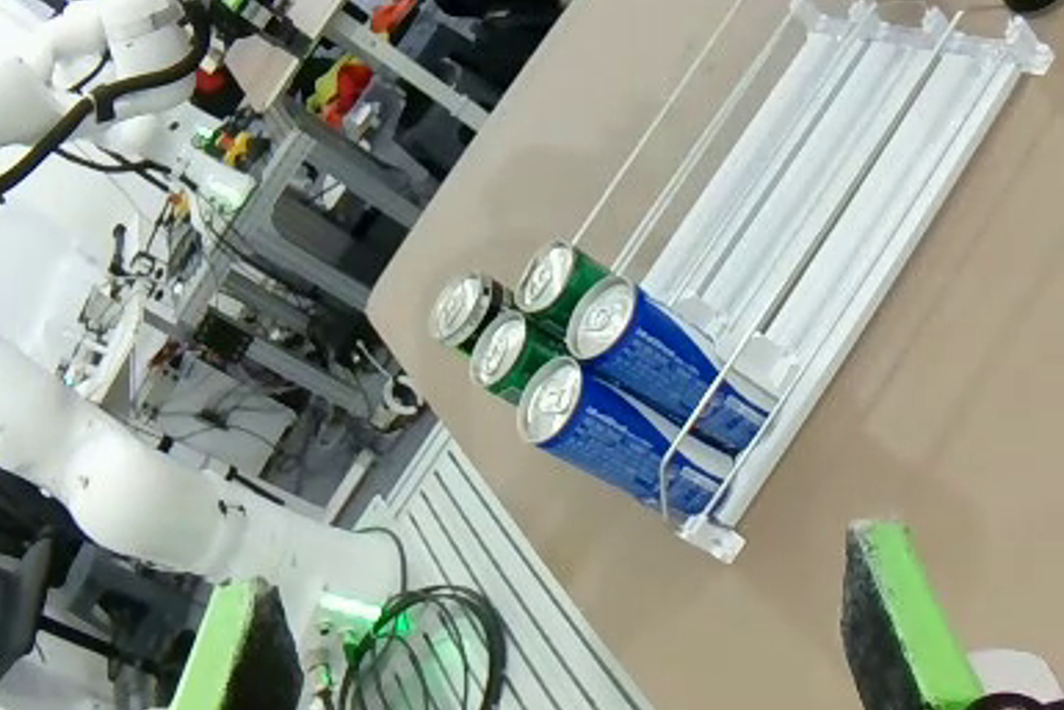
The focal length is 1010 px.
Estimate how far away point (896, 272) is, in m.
0.603
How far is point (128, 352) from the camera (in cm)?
234.6
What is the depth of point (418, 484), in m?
1.167
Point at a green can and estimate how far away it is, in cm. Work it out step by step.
Position in the image: (562, 274)
Endpoints: (533, 317), (581, 252)
Apparent span = sqrt((581 - 533)**2 + (317 - 252)**2) = 81 px
True span ~ 4.8 cm
Distance from the camera = focal length * true span / apparent span = 1010 * 4.8 / 81 = 59.9 cm
